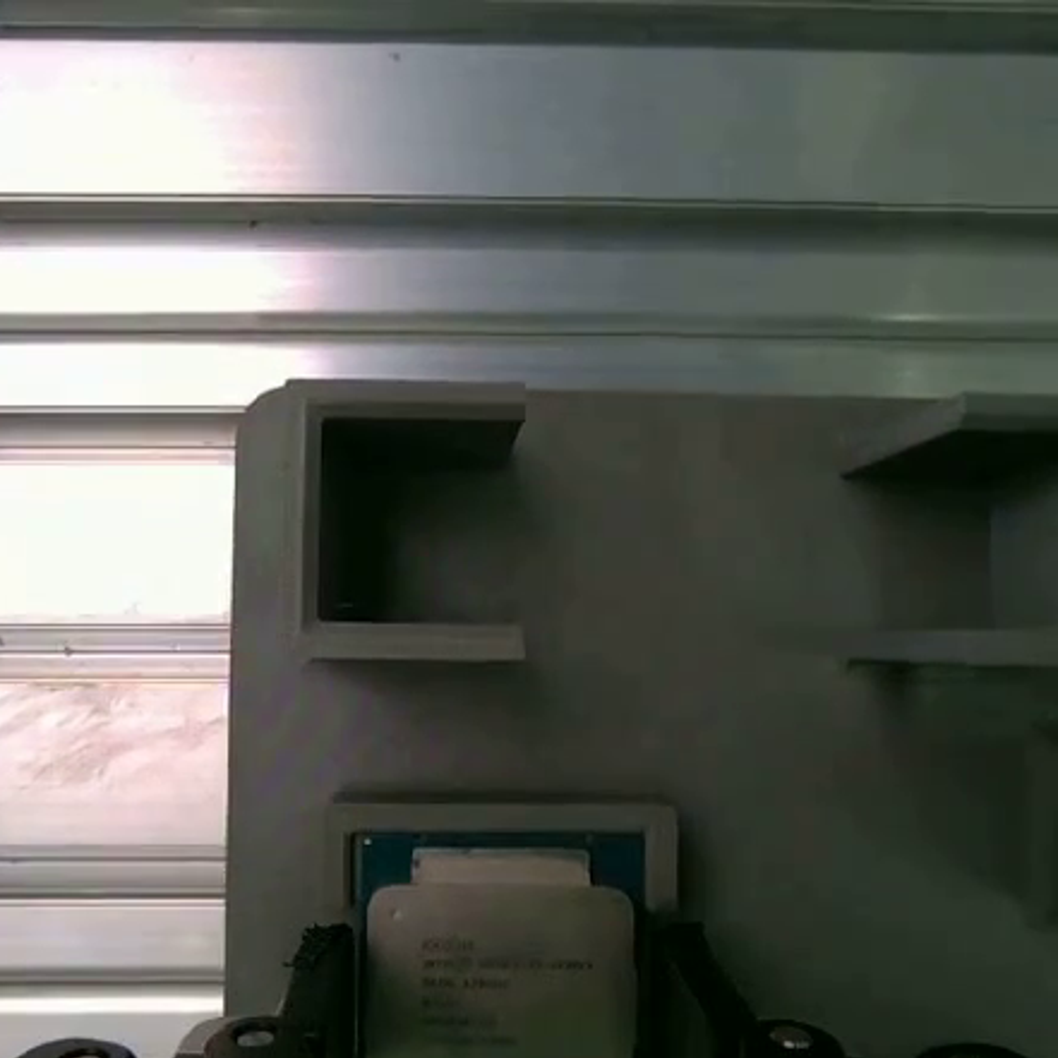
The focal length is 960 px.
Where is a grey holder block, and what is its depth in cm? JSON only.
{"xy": [1032, 521], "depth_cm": 15.7}
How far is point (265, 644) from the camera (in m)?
0.167
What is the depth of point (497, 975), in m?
0.149
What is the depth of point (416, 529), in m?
0.169
